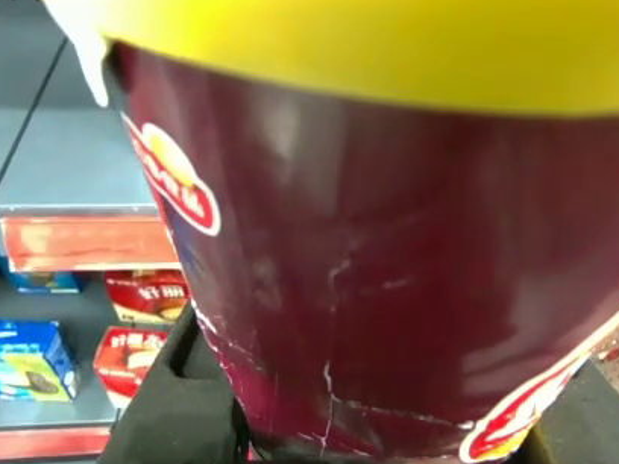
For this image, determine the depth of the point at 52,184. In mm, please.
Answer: 395
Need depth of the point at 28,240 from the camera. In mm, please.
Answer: 364
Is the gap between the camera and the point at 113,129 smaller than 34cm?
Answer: No
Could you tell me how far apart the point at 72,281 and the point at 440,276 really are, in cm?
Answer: 73.8
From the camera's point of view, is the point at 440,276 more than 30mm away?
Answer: Yes
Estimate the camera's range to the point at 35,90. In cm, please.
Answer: 46.3
